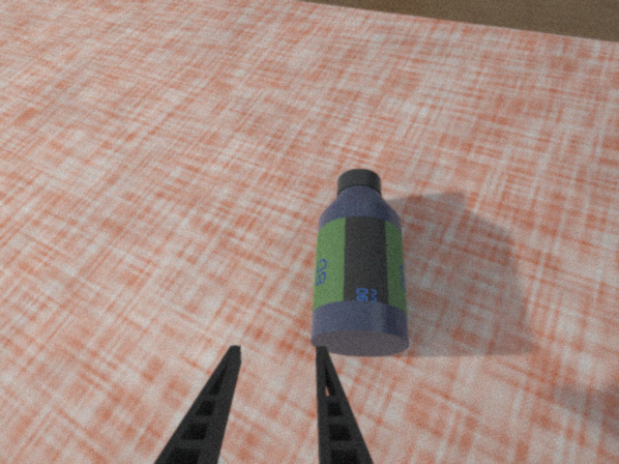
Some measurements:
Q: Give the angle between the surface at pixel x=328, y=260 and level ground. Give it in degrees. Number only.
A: 39
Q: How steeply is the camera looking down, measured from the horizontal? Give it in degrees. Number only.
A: 57
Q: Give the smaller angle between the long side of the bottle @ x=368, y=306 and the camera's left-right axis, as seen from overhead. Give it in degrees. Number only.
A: 86
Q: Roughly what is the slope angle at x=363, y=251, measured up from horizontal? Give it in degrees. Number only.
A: 7
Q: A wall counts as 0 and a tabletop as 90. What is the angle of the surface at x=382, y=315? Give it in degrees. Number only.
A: 61
